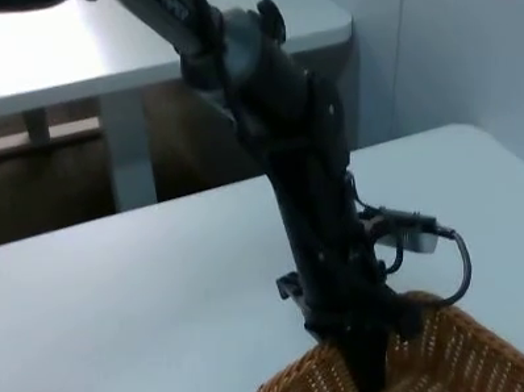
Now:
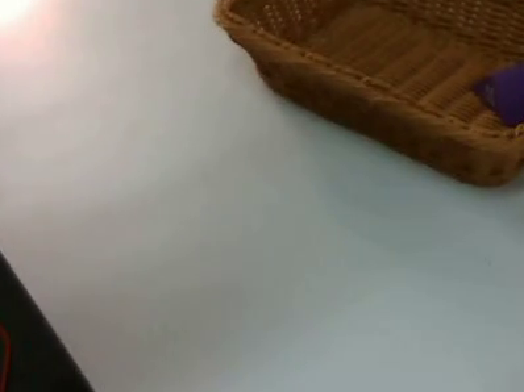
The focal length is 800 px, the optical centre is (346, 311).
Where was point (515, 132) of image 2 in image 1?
out of view
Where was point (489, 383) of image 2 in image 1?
out of view
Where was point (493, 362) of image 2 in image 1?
out of view
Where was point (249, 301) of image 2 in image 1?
out of view
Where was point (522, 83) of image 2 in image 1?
out of view
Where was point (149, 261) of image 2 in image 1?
out of view
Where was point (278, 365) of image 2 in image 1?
out of view
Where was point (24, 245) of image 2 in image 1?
out of view
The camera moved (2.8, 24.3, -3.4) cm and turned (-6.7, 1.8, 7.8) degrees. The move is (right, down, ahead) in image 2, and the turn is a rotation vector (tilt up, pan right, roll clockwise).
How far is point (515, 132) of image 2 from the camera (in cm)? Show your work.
Same point in image 1: out of view, so can't triangulate
Depth ≈ 52.5 cm
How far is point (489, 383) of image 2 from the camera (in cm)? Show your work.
Same point in image 1: out of view, so can't triangulate
Depth ≈ 47.0 cm
